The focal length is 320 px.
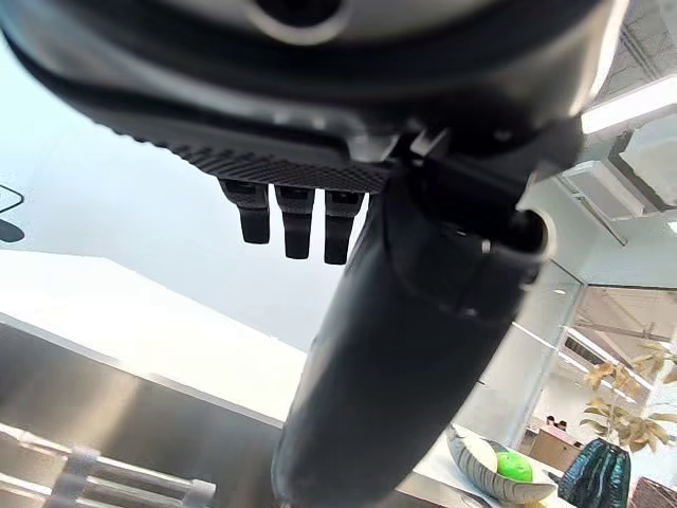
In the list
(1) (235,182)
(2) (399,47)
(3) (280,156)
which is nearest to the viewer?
(2) (399,47)

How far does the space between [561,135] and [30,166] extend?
1584 mm

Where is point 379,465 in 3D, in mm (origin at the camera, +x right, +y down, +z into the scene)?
(6, 50, 81)

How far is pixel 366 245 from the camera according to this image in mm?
68

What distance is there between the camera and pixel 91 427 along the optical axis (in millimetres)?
275

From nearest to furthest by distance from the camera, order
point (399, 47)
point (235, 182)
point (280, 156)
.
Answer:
point (399, 47) < point (280, 156) < point (235, 182)

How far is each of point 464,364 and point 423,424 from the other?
1.9 cm

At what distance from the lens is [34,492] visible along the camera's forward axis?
19.7 cm

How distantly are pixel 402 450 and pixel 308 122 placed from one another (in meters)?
0.075

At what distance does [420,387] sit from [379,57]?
61 mm

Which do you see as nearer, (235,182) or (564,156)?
(564,156)

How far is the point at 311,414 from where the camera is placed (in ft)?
0.259

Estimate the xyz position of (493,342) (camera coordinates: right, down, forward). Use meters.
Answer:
(0.028, 0.015, 0.063)

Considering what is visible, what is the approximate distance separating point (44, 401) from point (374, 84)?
0.365m

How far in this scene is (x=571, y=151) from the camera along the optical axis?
0.059m

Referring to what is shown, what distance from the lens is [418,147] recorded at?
0.061m

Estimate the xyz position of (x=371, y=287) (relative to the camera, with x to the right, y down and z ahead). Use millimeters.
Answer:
(4, 4, 66)

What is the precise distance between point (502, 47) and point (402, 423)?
0.073 meters

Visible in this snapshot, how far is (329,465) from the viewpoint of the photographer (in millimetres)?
83

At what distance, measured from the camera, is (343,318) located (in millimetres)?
73

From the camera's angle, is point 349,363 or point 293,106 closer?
point 293,106

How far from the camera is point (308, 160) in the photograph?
0.070 metres

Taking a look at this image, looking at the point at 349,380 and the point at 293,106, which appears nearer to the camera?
the point at 293,106
